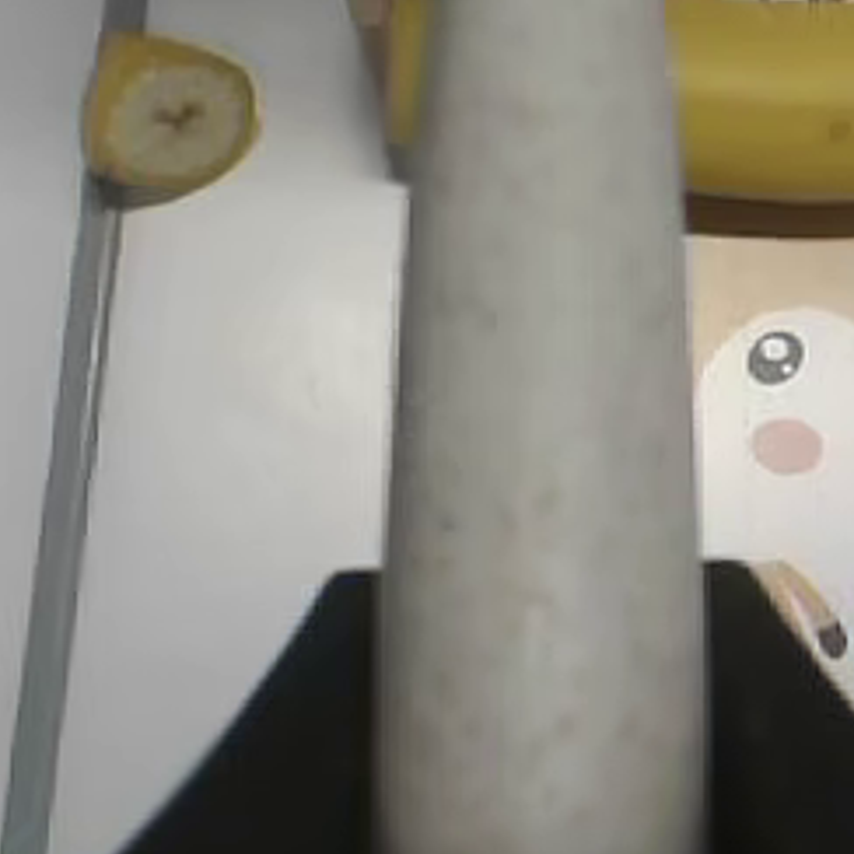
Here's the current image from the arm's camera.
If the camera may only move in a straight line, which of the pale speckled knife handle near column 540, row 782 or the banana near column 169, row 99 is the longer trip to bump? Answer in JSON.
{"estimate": "the banana"}

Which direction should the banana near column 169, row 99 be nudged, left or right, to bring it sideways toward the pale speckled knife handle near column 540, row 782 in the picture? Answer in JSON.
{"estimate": "right"}

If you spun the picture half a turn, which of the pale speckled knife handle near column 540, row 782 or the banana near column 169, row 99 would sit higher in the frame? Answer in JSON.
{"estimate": "the pale speckled knife handle"}

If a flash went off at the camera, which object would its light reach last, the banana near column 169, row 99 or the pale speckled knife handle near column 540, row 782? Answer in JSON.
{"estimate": "the banana"}

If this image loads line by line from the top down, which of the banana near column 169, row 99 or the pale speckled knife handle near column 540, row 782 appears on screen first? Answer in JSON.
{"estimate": "the banana"}

